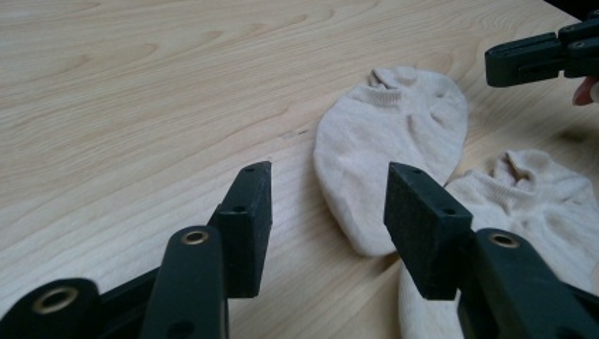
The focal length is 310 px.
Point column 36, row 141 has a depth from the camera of 0.151 m.
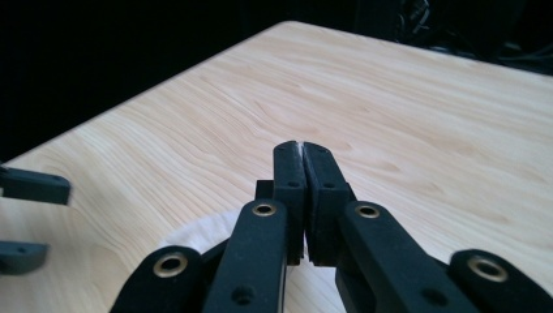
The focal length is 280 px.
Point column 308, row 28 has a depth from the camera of 0.500 m.
